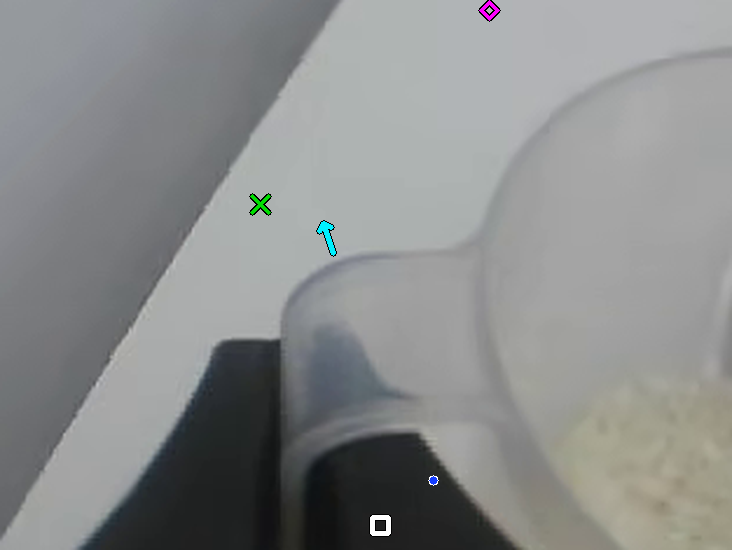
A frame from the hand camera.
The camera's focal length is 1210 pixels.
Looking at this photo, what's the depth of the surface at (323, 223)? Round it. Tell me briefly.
Around 40 centimetres.
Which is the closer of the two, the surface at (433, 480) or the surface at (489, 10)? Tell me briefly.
Should be the surface at (433, 480).
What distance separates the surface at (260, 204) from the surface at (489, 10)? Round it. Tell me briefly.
roughly 11 centimetres
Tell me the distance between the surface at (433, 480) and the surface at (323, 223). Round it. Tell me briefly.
Around 30 centimetres, point to point.
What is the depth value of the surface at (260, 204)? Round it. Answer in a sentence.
The depth is 42 centimetres.
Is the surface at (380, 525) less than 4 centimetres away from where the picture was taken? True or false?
False
